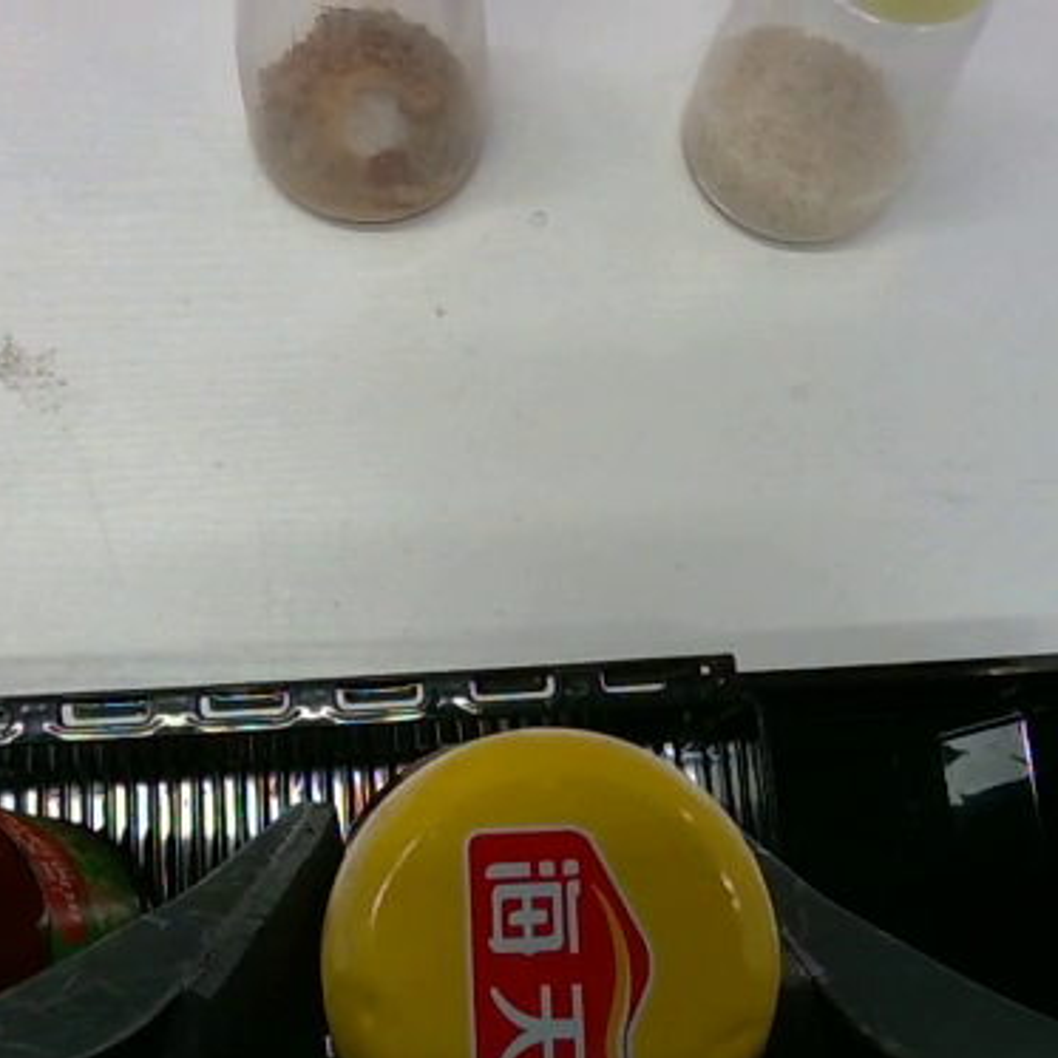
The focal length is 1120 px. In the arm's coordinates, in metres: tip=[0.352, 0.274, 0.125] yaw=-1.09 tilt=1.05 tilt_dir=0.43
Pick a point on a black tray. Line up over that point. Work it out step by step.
Black tray: at (971, 826)
Spot straight below the gripper: (506, 832)
Offset right in the image ≈ 0.125 m
Offset up in the image ≈ 0.009 m
Image right, in the arm's axes = (cos(yaw), sin(yaw)) = (cos(-1.09), sin(-1.09)) = (0.462, -0.887)
Image up, in the arm's axes = (-sin(yaw), cos(yaw)) = (0.887, 0.462)
Move = offset right × image right + offset up × image up = 0.125 × (0.462, -0.887) + 0.009 × (0.887, 0.462) = (0.066, -0.107) m
Goal = tip + move = (0.352, 0.274) + (0.066, -0.107) = (0.418, 0.167) m
Length of the move = √(0.066² + (-0.107)²) = 0.126 m
Already lined up (within 0.02 m)? 0.126 ≥ 0.02, so no
